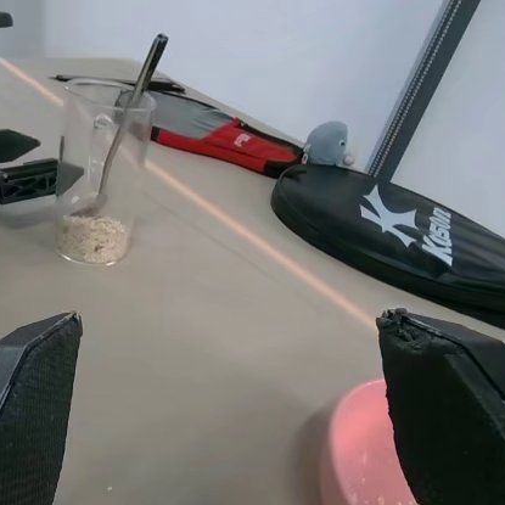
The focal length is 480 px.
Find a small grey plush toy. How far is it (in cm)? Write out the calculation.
Position in the image: (326, 142)
Endpoints: (306, 142), (346, 142)
Size in pixels = 346 - 306 = 40 px
Physical size: about 5.3 cm
Depth = focal length * physical size / size in pixels = 480 * 5.3 / 40 = 63.6 cm
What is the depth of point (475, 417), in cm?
6.6
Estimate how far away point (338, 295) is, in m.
0.43
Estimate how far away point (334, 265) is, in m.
0.48
